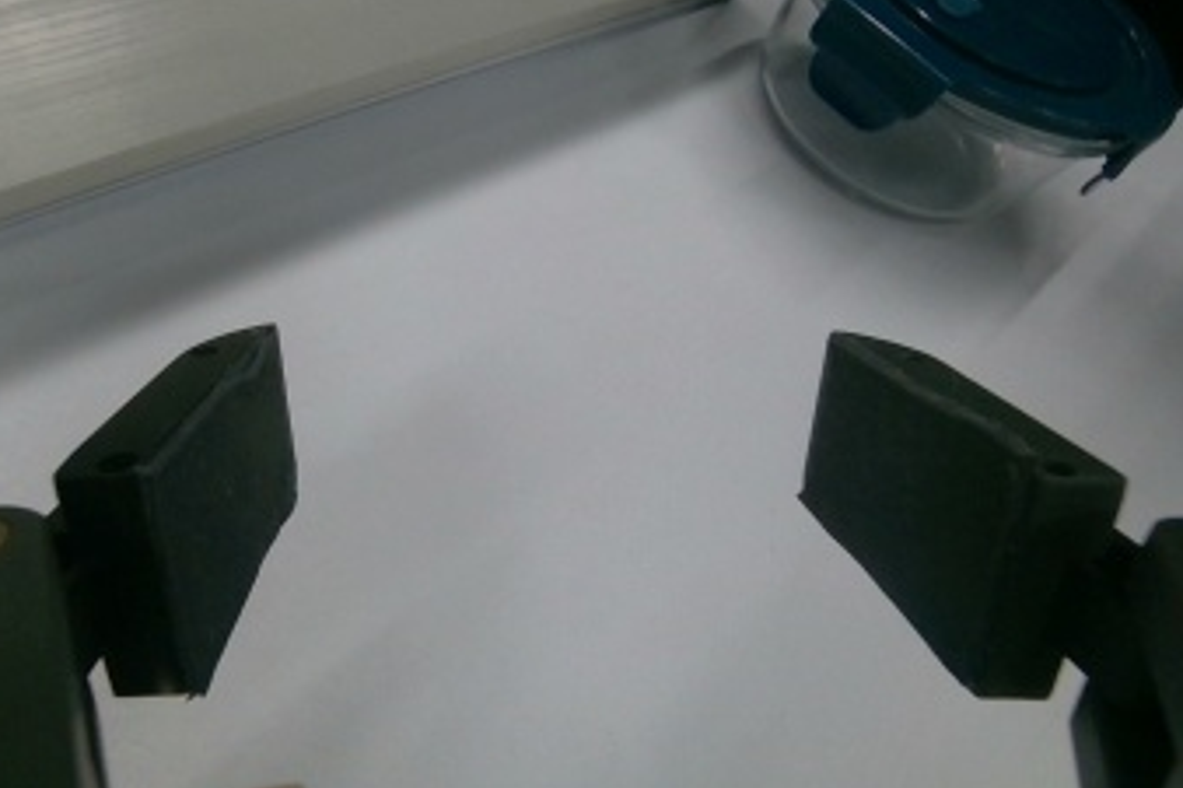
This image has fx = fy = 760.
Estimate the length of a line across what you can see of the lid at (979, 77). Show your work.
True size ≈ 13.5 cm
Edges: (813, 77), (1167, 77)
Apparent size = 1167 - 813 = 354 px
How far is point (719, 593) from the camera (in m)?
0.205
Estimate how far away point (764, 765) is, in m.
0.184
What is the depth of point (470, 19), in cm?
28.2
